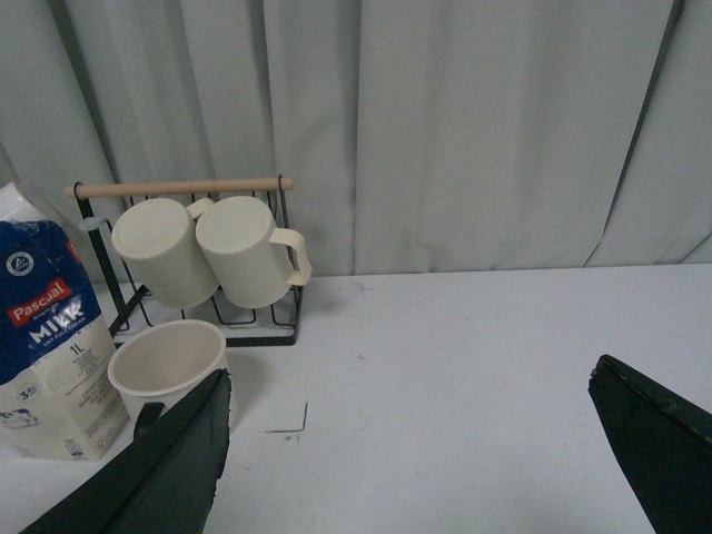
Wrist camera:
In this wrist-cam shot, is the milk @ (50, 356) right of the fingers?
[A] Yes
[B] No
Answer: B
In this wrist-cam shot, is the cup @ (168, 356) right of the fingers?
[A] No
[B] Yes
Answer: A
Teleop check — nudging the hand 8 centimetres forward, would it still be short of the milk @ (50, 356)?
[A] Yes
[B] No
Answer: A
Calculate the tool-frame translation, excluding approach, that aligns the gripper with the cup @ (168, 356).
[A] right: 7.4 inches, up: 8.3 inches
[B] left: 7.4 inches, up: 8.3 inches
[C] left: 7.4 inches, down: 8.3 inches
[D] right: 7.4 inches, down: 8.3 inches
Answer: C
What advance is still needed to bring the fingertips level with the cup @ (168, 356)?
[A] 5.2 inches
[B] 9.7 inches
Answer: B
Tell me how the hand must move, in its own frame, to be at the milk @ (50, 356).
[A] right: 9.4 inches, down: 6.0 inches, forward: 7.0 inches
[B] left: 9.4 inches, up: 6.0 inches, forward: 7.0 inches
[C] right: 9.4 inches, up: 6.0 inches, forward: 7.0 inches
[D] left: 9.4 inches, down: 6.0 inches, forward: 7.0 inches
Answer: D
